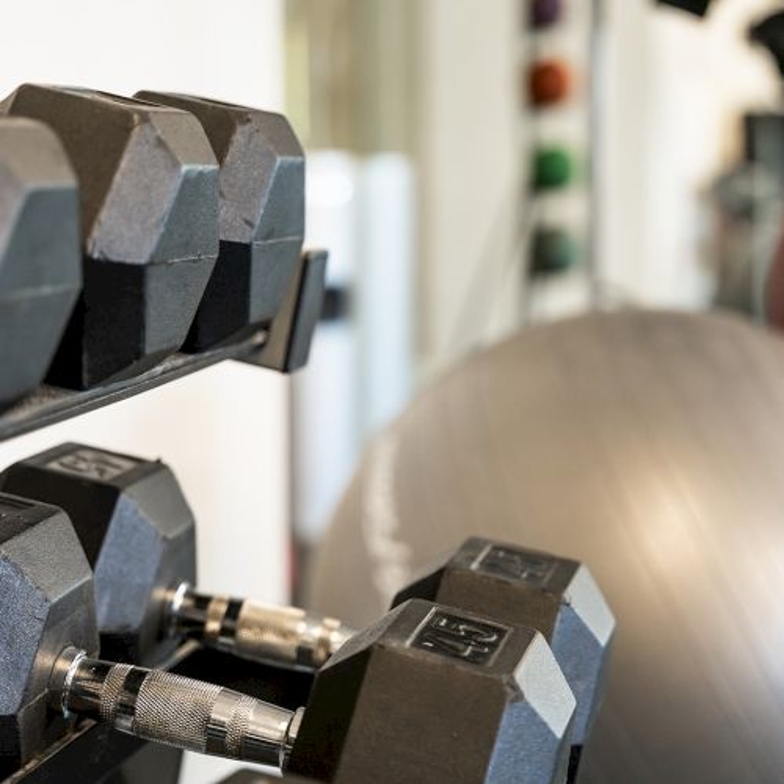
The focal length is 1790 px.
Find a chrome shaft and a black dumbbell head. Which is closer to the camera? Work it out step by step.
Chrome shaft: at (256, 629), depth ≈ 106.6 cm
Black dumbbell head: at (436, 703), depth ≈ 86.0 cm
Depths: 86.0 < 106.6
Closer: black dumbbell head
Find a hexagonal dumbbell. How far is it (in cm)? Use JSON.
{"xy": [246, 217], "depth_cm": 91.4}
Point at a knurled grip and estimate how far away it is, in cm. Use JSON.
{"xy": [174, 709], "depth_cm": 91.5}
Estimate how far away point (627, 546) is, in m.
1.350
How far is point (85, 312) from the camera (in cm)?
81.8
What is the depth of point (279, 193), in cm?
93.2
